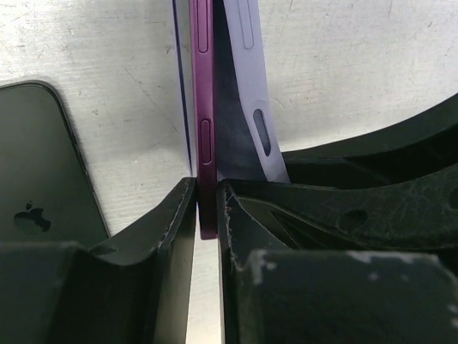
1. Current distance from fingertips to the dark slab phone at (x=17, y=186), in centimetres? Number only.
10.6
